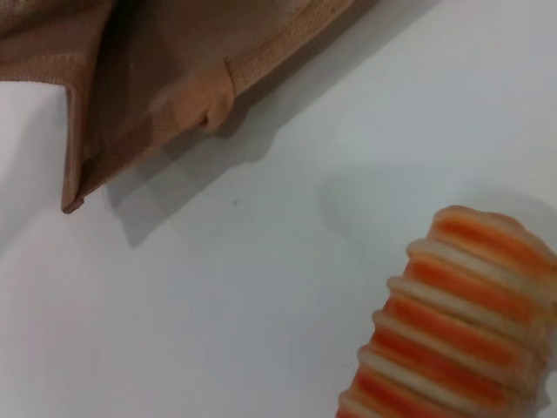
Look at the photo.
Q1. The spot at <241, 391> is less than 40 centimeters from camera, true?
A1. yes

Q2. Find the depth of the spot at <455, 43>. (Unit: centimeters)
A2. 26.6

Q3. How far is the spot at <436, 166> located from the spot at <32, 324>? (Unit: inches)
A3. 10.5

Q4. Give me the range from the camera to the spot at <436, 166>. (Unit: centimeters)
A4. 24.7

